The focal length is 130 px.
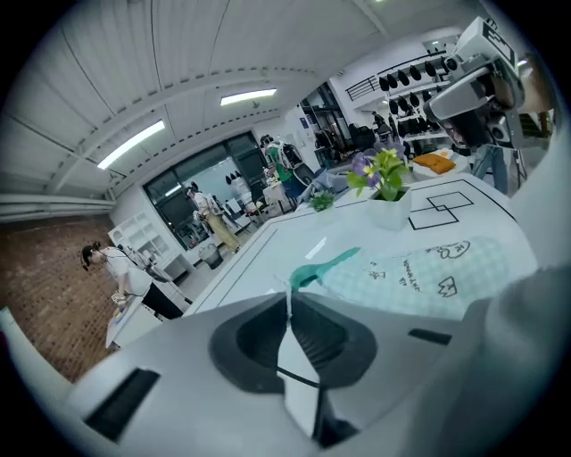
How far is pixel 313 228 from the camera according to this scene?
398 mm

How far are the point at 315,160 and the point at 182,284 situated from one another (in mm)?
5592

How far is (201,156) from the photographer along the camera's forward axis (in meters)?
3.119

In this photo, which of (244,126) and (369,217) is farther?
(244,126)

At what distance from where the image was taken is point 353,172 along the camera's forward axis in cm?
23.7

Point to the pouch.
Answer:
[429, 267]

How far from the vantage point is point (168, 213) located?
2.814 metres

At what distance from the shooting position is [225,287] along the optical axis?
13.24 inches

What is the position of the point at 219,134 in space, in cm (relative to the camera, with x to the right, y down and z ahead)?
(-182.1, -253.3, 299.6)

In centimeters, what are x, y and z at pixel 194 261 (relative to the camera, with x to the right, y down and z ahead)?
(-231.4, 85.8, 294.7)

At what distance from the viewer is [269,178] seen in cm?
284.0

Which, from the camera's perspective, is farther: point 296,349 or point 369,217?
point 369,217

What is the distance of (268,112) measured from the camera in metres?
3.514

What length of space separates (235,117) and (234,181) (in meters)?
1.842

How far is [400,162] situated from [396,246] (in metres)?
0.148

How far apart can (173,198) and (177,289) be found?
2284 mm

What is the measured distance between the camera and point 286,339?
0.527 feet

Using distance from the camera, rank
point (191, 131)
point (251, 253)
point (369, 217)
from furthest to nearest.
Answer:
point (191, 131) > point (251, 253) > point (369, 217)
